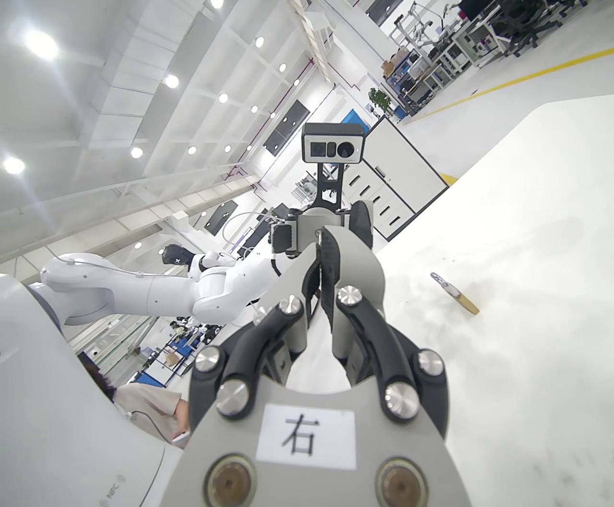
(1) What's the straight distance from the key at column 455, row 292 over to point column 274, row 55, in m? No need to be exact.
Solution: Approximately 6.36 metres
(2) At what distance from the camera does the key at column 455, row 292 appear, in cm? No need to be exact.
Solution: Approximately 27 centimetres
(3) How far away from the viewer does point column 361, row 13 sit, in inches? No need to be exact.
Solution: Approximately 195 inches
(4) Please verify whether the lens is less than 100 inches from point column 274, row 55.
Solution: No
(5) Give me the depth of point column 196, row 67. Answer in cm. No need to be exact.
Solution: Approximately 351 centimetres
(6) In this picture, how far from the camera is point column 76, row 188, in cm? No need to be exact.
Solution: Approximately 332 centimetres
